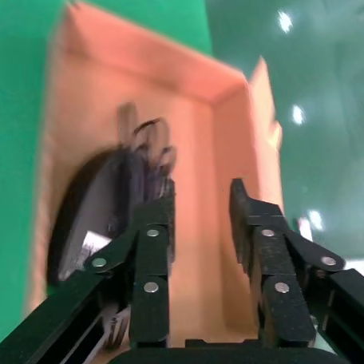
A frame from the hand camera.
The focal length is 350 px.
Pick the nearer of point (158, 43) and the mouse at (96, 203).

The mouse at (96, 203) is in front.

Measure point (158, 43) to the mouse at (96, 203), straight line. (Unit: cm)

Roughly 14.3 centimetres in a straight line.

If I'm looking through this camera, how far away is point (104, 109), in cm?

I'd say 28.6 centimetres.

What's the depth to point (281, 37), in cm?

Around 179.5 centimetres.

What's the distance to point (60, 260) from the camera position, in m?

About 0.216 metres.

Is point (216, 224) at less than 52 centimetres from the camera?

yes

